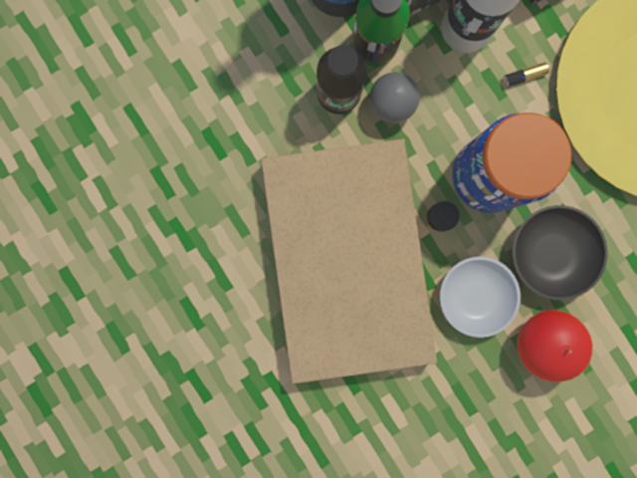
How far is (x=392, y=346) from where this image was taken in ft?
2.36

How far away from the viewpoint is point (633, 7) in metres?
0.76

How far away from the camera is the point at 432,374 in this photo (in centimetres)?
75.4

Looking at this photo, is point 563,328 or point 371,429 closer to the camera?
point 563,328

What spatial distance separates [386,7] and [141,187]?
1.123 ft

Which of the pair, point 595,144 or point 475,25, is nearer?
point 475,25

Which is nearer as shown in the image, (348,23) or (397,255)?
(397,255)

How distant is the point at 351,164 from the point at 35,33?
0.41 m

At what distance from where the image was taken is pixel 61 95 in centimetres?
76.6

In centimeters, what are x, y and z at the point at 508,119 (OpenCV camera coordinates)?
(18.0, -11.4, 62.0)

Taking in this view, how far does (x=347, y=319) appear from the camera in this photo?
2.362ft

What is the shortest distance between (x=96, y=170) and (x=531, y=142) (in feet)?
1.58

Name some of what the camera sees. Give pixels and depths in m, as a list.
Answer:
- cap (443, 216): 0.739 m
- bowl (480, 297): 0.753 m

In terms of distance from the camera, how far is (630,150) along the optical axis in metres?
0.76

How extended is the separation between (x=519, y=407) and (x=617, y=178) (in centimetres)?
28.5

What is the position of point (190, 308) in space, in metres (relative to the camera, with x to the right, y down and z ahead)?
(-0.148, 0.080, 0.757)

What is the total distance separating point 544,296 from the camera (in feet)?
2.39

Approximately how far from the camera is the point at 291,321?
720mm
